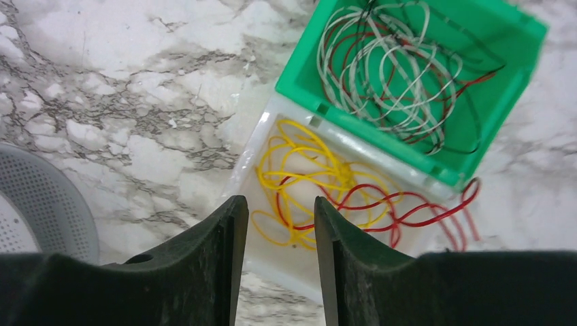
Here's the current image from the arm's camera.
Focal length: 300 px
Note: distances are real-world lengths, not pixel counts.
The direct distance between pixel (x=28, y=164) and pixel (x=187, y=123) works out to 15.8cm.
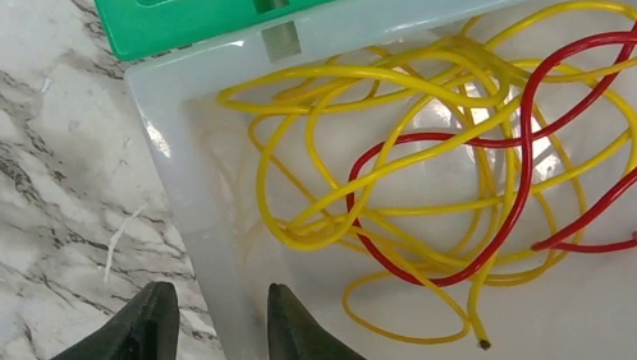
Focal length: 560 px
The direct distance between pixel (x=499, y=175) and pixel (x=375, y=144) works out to 4.4cm.
